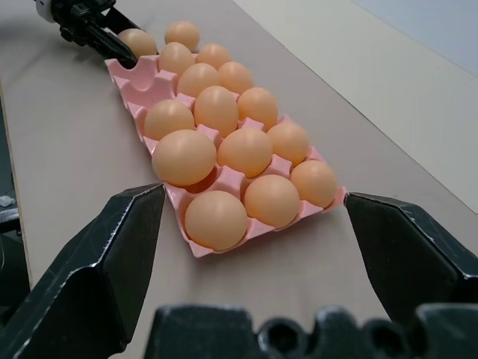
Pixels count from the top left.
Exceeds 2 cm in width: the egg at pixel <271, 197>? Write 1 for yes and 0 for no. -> 1
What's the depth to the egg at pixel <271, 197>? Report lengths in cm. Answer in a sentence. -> Measured from the camera, the egg at pixel <271, 197> is 20.2 cm away.
